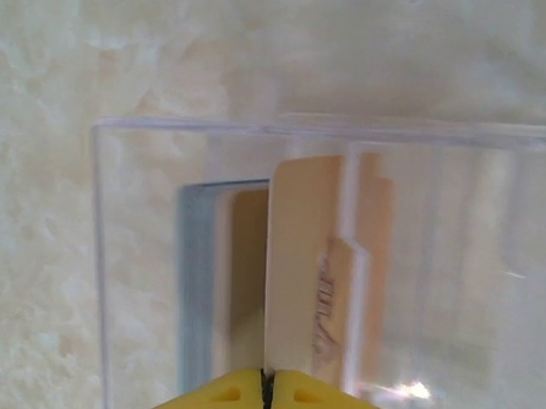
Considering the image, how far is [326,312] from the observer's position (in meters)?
0.110

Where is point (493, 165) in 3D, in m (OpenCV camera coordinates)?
(0.062, -0.011, 0.136)

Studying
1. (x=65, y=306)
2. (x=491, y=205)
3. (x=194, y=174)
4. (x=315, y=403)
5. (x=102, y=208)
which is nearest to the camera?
(x=315, y=403)

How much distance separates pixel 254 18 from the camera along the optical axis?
167 mm

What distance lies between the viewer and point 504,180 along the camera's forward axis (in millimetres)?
135

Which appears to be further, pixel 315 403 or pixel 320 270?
pixel 320 270

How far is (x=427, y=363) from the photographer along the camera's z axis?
15.4 centimetres

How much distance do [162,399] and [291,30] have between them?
6.69 inches

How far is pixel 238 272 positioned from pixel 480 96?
88 millimetres

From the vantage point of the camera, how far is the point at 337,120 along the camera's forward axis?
0.517ft

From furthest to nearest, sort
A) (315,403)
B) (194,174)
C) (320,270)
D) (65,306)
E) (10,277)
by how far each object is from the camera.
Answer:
(10,277), (65,306), (194,174), (320,270), (315,403)

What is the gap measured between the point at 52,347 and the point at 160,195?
0.124 m

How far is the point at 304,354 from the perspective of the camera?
0.099 meters

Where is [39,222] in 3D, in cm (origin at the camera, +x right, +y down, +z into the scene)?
(-12.1, 0.9, 24.6)

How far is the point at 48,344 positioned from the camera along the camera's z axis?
26.0cm

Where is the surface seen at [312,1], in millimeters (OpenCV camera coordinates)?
(13, -65, 156)

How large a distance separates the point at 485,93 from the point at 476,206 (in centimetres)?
3.2

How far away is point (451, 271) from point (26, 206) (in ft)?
0.695

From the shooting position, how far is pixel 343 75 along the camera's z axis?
15.4 cm

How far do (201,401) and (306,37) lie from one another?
12.2cm

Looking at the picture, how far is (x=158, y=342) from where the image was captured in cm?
21.5

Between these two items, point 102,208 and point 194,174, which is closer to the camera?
point 194,174

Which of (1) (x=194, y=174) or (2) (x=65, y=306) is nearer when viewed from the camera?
(1) (x=194, y=174)
